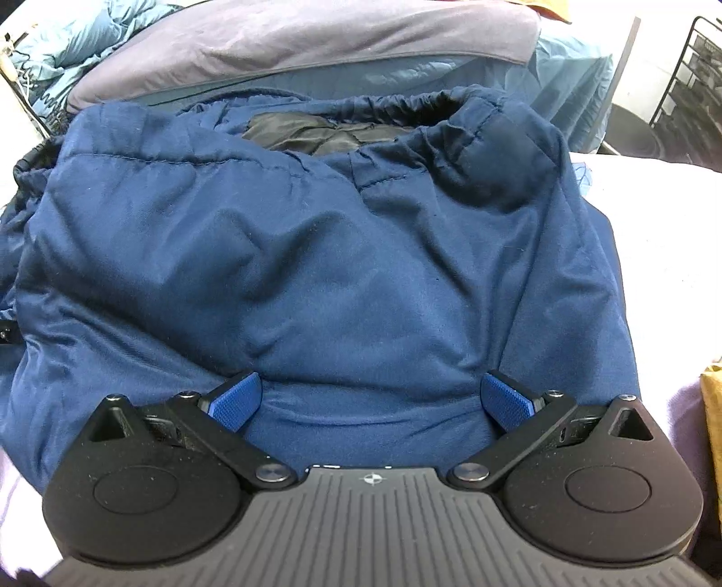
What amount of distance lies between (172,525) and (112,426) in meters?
0.052

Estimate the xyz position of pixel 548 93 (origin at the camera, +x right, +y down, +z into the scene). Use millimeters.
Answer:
(251, -301, 374)

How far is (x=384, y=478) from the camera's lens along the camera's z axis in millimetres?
59

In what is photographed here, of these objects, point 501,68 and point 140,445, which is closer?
point 140,445

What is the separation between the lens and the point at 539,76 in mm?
354

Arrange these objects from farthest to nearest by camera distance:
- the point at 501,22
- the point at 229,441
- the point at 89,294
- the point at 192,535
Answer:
the point at 501,22
the point at 89,294
the point at 229,441
the point at 192,535

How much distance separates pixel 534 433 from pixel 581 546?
37mm

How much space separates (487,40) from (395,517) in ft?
1.670

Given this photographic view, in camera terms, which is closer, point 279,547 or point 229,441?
point 279,547

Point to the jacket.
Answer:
(315, 252)

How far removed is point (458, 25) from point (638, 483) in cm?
51.8

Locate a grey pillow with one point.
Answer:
(307, 45)

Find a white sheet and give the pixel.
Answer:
(654, 235)

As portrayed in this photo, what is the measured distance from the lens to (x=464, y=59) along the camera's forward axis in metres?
0.363

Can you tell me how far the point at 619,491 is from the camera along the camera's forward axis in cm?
4.4

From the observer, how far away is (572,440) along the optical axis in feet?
0.257

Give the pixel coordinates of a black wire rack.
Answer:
(690,76)

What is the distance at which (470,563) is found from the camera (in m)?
0.038

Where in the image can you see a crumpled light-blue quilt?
(72, 40)

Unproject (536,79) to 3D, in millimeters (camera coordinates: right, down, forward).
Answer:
(226, -309, 358)

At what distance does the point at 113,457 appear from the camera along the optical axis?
5.1cm

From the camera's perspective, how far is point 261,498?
51 millimetres
